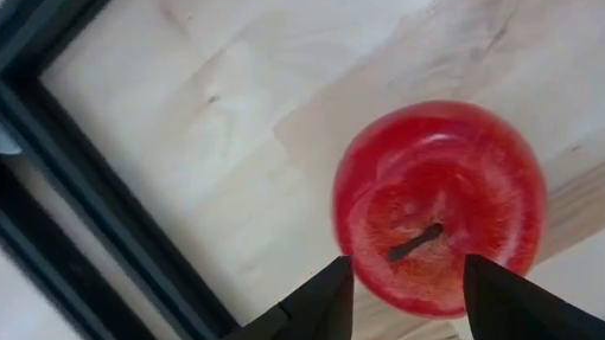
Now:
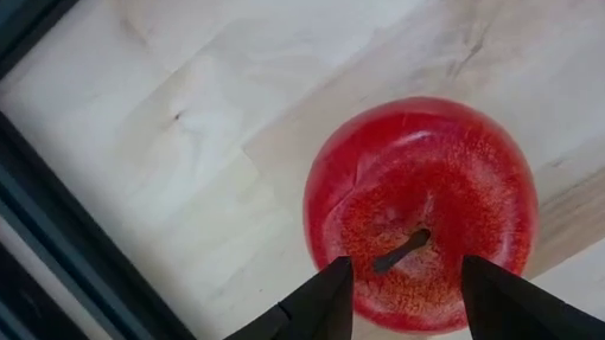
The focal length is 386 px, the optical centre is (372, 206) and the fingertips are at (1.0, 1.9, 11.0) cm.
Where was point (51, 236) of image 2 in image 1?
[99, 210]
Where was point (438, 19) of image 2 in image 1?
[463, 6]
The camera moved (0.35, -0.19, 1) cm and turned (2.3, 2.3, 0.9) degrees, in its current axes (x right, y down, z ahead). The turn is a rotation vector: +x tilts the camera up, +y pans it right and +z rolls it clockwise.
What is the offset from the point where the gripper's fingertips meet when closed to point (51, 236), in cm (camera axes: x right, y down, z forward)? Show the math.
Same point in image 1: (99, 210)
Lens distortion: small
Corrected for the turn = (99, 210) rotated by (-2.3, -2.3, -0.9) degrees = (75, 230)
Shift in x = 75 - 51 = 24 px
Pixels from centre = 75 - 372 = -297 px
Depth = (focal length * move right - pixels from centre * move ahead) / shift = (386 * 0.35 - (-297) * 1) / 24 = (135.1 - (-297)) / 24 = 432.1 / 24 = 18.0 cm
Right of the camera: about -15.2 cm
Down from the camera: about 1.4 cm
From the fingertips = (right, down, depth) - fingertips = (-15.2, 1.4, 18.0) - (1.0, 1.9, 11.0) = (-16.2, -0.5, 7.0) cm
Is that point where the fingertips would close? no
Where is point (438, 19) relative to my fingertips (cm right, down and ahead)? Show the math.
Same point in image 1: (463, 6)
Lens distortion: small
Corrected for the turn = (463, 6) rotated by (-2.3, -2.3, -0.9) degrees = (442, 26)
Shift in y = 26 - 19 = 7 px, too small to triangulate
Depth: about 16.0 cm
Right of the camera = (x - centre x) * depth / focal length = (438 - 372) * 16.0 / 386 = 2.7 cm
Down from the camera = (y - centre y) * depth / focal length = (19 - 206) * 16.0 / 386 = -7.8 cm
From the fingertips = (right, down, depth) - fingertips = (2.7, -7.8, 16.0) - (1.0, 1.9, 11.0) = (1.7, -9.7, 5.0) cm
Is that point where the fingertips would close? no
